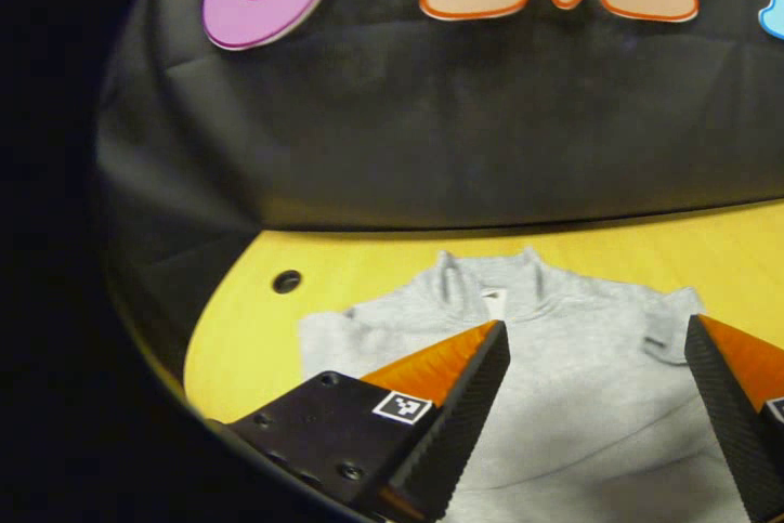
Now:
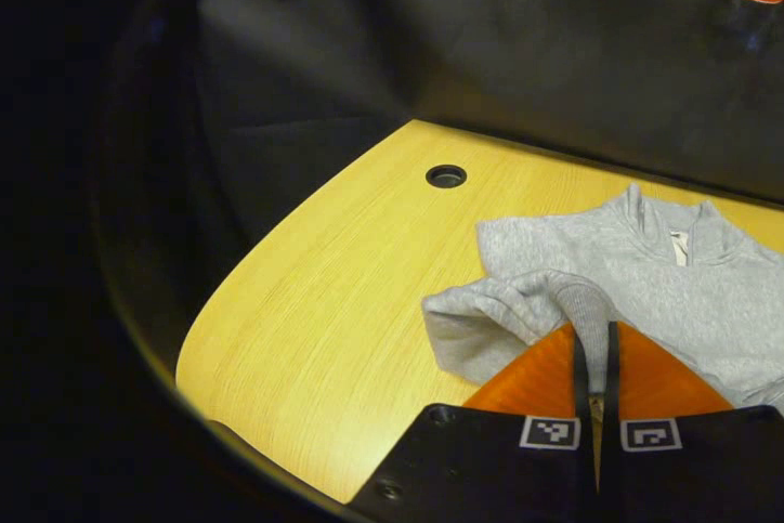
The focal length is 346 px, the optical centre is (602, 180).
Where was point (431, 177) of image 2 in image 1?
[277, 285]
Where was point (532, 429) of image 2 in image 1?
on the gripper
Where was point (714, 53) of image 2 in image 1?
[468, 89]
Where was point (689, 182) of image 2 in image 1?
[514, 227]
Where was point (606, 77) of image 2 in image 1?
[378, 149]
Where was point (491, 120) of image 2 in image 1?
[312, 217]
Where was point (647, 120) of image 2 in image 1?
[435, 180]
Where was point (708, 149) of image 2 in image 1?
[513, 190]
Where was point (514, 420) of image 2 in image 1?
on the gripper
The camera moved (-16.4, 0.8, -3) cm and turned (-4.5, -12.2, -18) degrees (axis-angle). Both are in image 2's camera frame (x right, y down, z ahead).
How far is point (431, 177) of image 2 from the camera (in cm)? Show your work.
In image 1: (277, 285)
Lens distortion: too large to triangulate
Estimated depth ≈ 39.7 cm
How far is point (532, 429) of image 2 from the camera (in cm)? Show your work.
In image 1: it moves with the camera, so can't triangulate
Estimated depth ≈ 6.1 cm
